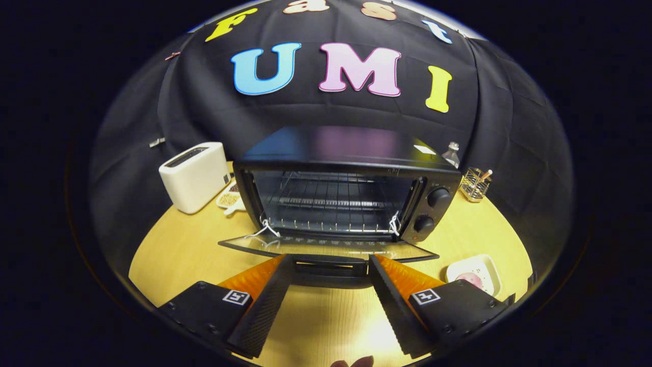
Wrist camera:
deeper object, the point at (463, 151) vs the point at (395, 107): point at (463, 151)
farther from camera (the point at (402, 280) vs the point at (264, 109)): point at (264, 109)
point-to-point distance the point at (415, 114)–the point at (402, 280) (cm): 78
farther from lens, the point at (362, 116) or the point at (233, 258): point at (362, 116)
the point at (415, 114) z distance from camera (cm): 61
